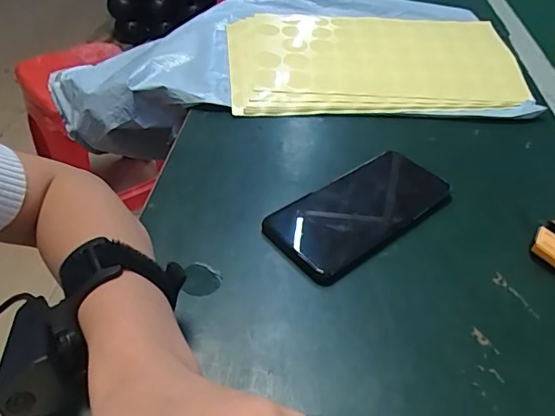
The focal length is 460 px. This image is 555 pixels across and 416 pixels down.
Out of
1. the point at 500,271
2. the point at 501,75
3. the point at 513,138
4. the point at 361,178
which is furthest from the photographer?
the point at 501,75

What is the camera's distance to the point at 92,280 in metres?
0.232

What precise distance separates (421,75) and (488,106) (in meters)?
0.082

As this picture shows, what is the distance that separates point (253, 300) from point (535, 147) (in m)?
0.339

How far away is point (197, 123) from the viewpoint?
47.2cm

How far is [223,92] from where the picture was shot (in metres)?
0.488

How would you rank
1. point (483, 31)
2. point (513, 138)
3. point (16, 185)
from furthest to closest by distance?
point (483, 31) > point (513, 138) > point (16, 185)

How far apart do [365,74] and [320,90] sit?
0.208 feet

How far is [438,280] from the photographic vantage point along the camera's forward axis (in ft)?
1.043

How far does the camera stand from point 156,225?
34.9 cm

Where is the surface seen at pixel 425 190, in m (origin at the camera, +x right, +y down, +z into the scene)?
(0.124, -0.015, 0.378)

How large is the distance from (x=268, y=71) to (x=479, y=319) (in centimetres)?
34.3

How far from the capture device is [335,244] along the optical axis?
335 millimetres

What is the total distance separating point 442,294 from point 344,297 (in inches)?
2.68

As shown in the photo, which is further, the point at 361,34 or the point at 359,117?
the point at 361,34

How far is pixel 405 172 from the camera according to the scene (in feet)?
1.302

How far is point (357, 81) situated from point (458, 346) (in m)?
0.314

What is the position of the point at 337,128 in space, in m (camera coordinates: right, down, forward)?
(0.062, -0.082, 0.469)

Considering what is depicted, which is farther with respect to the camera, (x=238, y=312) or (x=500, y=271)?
(x=500, y=271)

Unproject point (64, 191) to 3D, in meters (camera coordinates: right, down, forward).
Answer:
(-0.144, -0.011, 0.319)

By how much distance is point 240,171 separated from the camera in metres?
0.407

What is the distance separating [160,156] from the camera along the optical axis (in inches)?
21.32

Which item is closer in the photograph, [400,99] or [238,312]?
[238,312]
